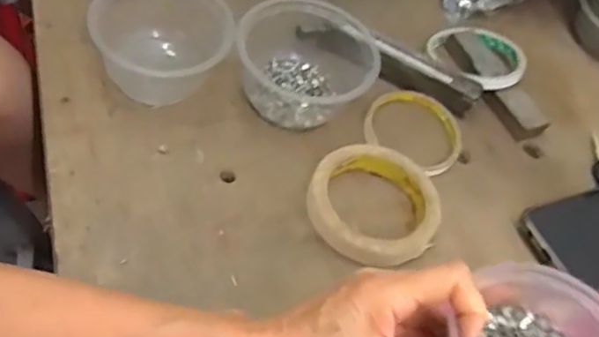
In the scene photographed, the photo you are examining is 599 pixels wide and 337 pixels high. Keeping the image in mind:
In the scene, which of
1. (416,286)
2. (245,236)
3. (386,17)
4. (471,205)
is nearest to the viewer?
(416,286)

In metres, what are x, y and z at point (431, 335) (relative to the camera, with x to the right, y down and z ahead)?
(0.075, 0.099, 0.415)

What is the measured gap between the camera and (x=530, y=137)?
0.628m

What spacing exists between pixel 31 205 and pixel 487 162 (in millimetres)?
583

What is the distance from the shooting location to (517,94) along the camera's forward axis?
635 millimetres

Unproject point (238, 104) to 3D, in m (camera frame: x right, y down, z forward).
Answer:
(-0.054, -0.055, 0.574)

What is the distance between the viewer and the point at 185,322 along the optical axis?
0.356 m

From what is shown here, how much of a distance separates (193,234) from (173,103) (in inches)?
4.94

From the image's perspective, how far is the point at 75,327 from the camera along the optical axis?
33.8 cm

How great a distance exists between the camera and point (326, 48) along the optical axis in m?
0.624

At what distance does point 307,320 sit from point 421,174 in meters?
0.225

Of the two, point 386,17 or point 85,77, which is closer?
point 85,77

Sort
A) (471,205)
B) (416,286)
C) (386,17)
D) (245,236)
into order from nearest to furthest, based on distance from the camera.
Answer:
(416,286)
(245,236)
(471,205)
(386,17)

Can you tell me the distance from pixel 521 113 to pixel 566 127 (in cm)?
5.1

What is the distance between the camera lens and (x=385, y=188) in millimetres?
560

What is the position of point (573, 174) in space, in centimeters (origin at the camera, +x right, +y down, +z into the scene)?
(22.9, 0.4, 62.0)

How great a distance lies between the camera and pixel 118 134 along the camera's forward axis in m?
0.524

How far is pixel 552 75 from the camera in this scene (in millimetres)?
691

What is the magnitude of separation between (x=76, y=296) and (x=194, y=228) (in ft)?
0.515

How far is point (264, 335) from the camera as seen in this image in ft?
1.183

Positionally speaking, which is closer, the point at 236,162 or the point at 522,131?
the point at 236,162

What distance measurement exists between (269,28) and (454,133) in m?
0.185
